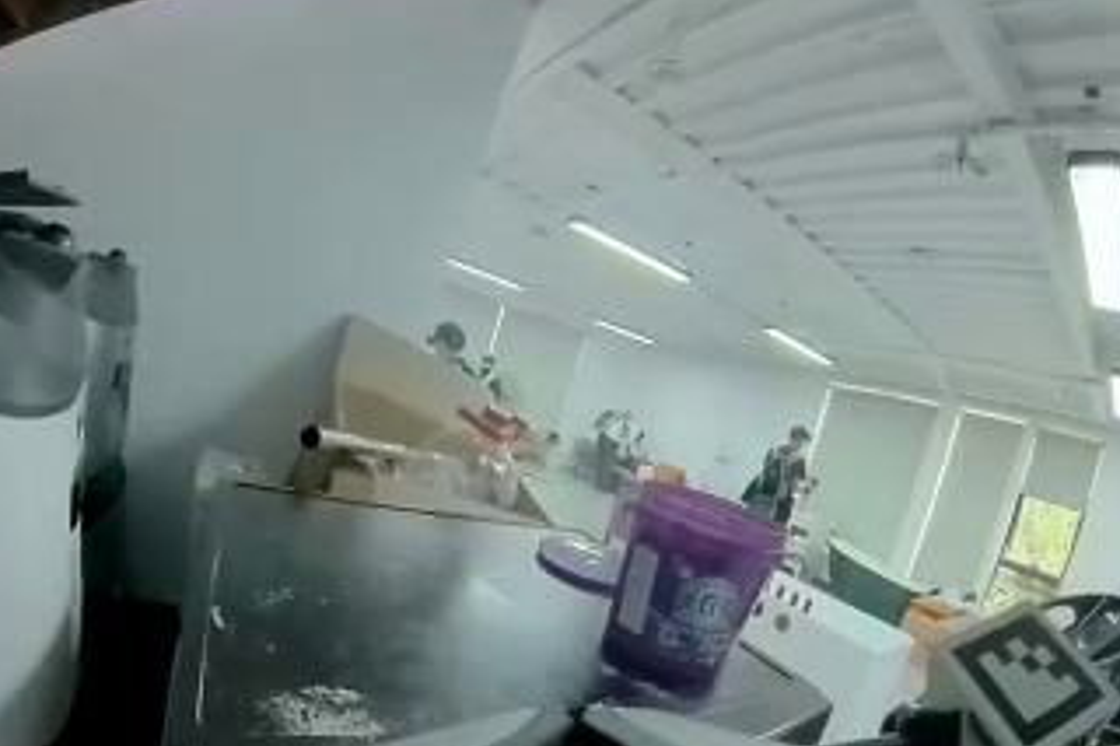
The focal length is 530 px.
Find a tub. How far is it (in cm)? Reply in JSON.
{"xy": [691, 590], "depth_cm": 46.7}
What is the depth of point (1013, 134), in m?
1.322
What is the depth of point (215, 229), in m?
1.210
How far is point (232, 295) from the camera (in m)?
1.291
